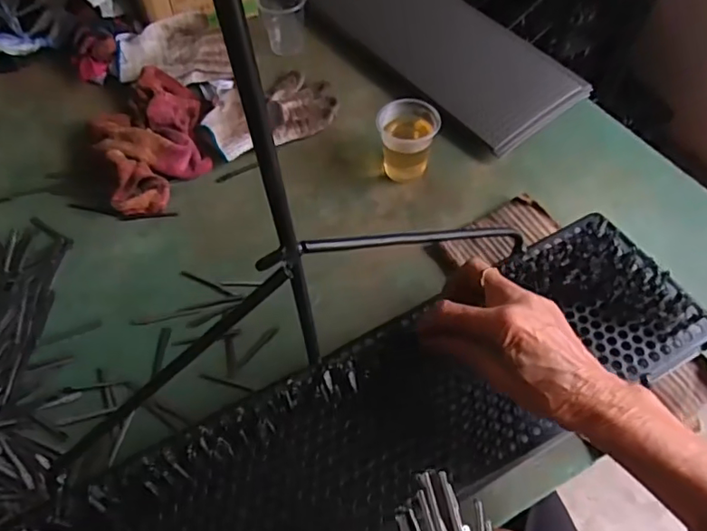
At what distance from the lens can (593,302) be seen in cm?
48.5

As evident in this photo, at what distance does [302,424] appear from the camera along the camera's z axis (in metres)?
0.426

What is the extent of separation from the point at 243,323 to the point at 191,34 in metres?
0.461

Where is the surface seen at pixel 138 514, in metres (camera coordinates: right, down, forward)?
(-0.153, 0.176, 0.389)

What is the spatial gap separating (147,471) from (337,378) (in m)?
0.154

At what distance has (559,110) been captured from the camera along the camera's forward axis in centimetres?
68.7

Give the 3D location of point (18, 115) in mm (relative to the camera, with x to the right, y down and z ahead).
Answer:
(-443, -198, 719)

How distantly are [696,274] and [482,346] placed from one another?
0.345 meters

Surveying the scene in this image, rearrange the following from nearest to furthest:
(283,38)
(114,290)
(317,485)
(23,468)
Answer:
1. (317,485)
2. (23,468)
3. (114,290)
4. (283,38)

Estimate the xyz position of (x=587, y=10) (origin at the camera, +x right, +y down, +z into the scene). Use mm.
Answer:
(526, -573, 1279)

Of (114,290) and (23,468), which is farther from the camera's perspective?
(114,290)

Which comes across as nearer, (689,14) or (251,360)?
(251,360)

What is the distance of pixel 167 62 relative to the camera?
0.755 metres

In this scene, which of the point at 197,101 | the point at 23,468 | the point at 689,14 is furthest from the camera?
the point at 689,14

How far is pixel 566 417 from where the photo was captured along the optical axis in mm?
374

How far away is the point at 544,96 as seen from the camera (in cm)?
69.7

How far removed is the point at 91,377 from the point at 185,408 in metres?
0.098

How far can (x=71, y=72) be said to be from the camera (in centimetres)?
75.6

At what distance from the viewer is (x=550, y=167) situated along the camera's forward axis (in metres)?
0.661

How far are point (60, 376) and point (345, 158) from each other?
389mm

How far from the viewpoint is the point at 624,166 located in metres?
0.659

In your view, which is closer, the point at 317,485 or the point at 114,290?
the point at 317,485

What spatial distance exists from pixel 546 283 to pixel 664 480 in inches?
6.94
